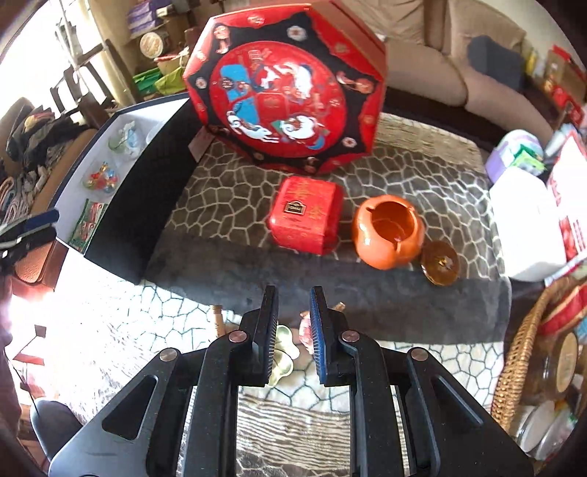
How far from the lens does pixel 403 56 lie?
61.4cm

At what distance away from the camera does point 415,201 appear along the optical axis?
0.303 metres

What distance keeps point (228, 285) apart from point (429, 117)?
94.1 cm

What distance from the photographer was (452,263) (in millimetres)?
245

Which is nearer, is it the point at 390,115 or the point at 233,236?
the point at 233,236

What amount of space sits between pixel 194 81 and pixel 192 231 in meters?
0.216

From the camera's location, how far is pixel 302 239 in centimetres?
24.7

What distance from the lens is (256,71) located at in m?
0.197

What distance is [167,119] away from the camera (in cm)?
37.8

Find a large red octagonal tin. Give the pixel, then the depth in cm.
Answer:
(286, 88), 20.9 cm

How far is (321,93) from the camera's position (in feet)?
0.664

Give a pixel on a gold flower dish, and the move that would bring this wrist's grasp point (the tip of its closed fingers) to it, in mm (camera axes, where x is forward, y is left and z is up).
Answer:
(283,337), offset (110, 11, -78)

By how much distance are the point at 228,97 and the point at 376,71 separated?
179 mm

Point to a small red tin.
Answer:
(306, 224)

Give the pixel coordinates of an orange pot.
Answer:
[389, 235]

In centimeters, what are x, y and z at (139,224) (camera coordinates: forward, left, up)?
(26.9, 21.6, 1.7)

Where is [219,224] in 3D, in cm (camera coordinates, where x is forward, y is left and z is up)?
(31.8, 10.5, 1.9)

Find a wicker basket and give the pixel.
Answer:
(521, 349)

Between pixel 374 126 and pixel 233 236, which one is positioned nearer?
pixel 374 126

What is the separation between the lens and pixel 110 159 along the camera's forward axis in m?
0.380

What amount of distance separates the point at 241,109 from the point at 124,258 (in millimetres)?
253

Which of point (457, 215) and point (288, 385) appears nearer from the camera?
point (288, 385)
